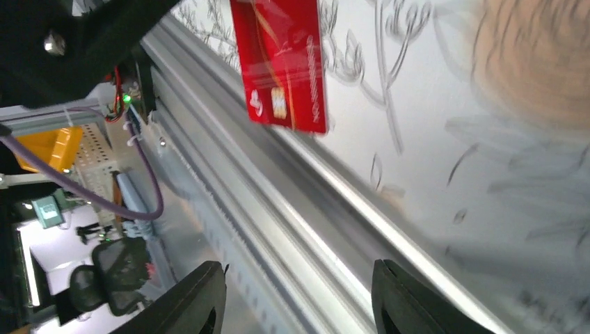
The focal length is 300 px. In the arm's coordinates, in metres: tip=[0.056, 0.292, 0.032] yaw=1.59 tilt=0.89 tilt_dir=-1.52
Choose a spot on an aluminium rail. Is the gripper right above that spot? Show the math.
Aluminium rail: pixel (292, 209)
Going straight down, the gripper lands at: (356, 242)
Error right in the picture ≈ -0.038 m
Error up in the picture ≈ -0.005 m, after correcting for the viewing angle (in raw pixels, the point is above the landing spot)
Picture right, in the arm's axes = (cos(yaw), sin(yaw)) = (cos(1.59), sin(1.59)) = (-0.019, 1.000)
Picture up, in the arm's axes = (-sin(yaw), cos(yaw)) = (-1.000, -0.019)
Move = error right × picture right + error up × picture up = -0.038 × (-0.019, 1.000) + (-0.005) × (-1.000, -0.019) = (0.006, -0.038) m
New position = tip + move = (0.056, 0.292) + (0.006, -0.038) = (0.062, 0.254) m
Distance to move = √(0.006² + (-0.038)²) = 0.038 m
Lined up (within 0.02 m)? 0.038 ≥ 0.02, so no
